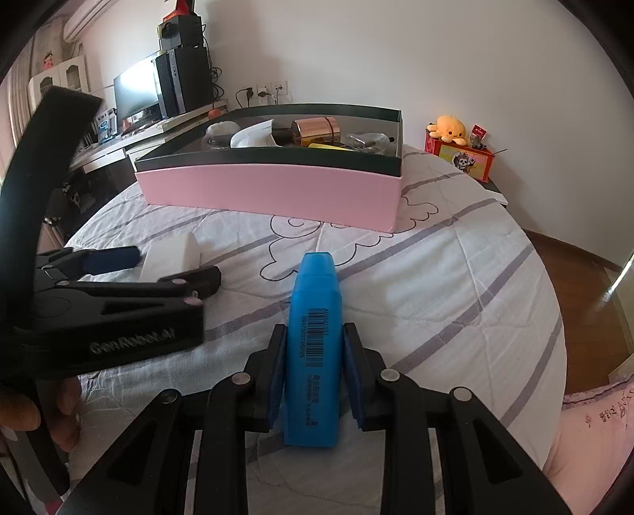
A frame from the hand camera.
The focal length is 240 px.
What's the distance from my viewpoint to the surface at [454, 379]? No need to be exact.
0.09m

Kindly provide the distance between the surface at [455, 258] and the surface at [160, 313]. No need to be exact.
0.17m

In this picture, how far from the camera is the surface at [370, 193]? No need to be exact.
0.16m

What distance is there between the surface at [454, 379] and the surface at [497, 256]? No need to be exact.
0.11m

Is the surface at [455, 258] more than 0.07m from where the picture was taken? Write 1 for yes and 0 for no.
1

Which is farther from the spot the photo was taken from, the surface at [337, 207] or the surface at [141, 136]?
The surface at [141, 136]

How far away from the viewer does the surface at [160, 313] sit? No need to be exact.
0.08m

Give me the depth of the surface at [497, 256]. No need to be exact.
0.15m

